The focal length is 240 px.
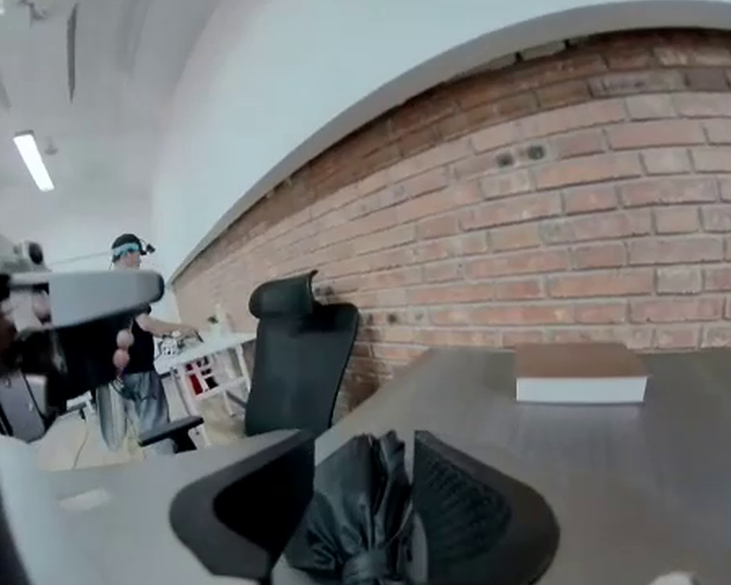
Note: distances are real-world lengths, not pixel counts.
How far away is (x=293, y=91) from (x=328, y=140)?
207mm

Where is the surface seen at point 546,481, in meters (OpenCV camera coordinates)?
(0.201, 0.205, 0.187)

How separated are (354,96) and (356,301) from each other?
601mm

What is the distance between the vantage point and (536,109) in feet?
1.30

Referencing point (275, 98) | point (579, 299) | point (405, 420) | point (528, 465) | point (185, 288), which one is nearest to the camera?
point (528, 465)

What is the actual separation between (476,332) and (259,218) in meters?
1.08

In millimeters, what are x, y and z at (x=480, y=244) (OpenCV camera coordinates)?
(271, -116, 547)

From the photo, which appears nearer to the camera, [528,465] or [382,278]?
[528,465]

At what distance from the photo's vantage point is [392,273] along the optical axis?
2.360ft

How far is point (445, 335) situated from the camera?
64.3 cm

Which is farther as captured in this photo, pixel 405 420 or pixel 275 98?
pixel 275 98

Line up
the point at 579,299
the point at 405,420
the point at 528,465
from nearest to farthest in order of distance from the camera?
the point at 528,465, the point at 405,420, the point at 579,299

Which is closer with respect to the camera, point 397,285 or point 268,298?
point 397,285

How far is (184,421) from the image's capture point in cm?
66.7

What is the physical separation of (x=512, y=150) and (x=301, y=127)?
1.894 feet

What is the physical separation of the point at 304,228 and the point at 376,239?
347mm

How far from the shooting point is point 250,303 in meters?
0.89

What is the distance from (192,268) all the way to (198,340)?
1046 millimetres

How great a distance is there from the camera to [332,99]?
22.08 inches

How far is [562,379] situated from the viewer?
29.9 cm

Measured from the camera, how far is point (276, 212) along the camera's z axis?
1030 millimetres

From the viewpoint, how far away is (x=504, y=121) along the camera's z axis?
44.7 cm

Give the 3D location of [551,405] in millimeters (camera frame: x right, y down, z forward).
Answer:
(292, 172, 304)
